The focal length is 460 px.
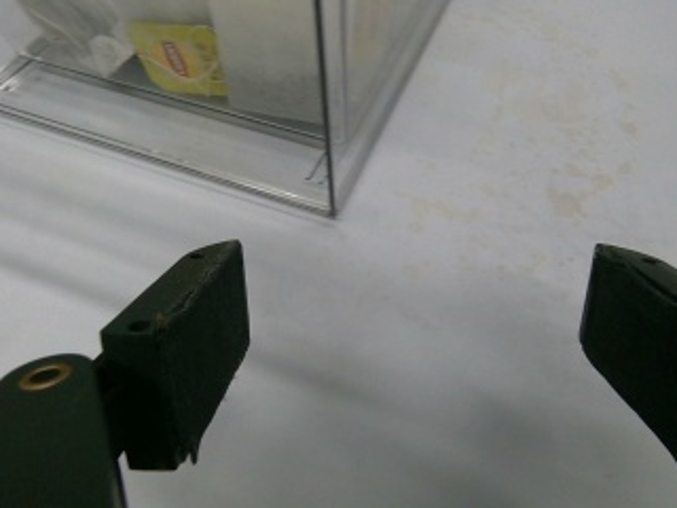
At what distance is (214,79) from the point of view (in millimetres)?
163

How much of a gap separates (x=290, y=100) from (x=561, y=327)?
0.362 feet

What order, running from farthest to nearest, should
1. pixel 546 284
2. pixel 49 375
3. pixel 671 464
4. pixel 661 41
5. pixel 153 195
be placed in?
1. pixel 661 41
2. pixel 153 195
3. pixel 546 284
4. pixel 671 464
5. pixel 49 375

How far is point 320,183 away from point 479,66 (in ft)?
0.30

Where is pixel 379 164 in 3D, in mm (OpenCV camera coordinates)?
(15, -32, 164)

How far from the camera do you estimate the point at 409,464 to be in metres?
0.11

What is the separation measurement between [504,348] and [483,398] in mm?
16

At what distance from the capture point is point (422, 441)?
0.12 meters

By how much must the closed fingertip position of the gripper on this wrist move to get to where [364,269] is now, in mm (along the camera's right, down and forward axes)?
(-10, -2, 30)

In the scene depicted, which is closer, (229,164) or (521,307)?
(521,307)

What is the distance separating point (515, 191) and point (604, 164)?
0.123 feet

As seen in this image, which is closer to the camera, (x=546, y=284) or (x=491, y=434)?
(x=491, y=434)

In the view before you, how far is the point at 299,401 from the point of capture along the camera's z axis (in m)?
0.12

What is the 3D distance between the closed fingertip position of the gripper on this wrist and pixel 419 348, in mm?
27

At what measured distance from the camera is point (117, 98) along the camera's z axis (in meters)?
0.19

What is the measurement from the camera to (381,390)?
4.82 inches

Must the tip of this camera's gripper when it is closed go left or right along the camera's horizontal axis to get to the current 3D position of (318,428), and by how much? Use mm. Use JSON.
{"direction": "left", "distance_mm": 23}

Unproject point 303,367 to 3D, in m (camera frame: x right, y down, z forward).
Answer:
(-0.009, 0.031, 0.127)

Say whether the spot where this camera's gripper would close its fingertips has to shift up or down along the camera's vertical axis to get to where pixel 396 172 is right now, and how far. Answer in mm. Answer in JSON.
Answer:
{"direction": "up", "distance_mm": 35}

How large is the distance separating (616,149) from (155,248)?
16.7 centimetres

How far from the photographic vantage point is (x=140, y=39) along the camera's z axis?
157 millimetres

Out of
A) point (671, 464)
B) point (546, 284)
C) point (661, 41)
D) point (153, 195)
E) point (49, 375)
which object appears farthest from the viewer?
point (661, 41)

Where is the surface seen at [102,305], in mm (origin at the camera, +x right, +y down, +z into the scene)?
(-69, 15, 141)

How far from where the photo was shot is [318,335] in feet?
0.43

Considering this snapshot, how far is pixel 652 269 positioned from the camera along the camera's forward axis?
7.6cm

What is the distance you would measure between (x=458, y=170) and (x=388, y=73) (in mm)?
58
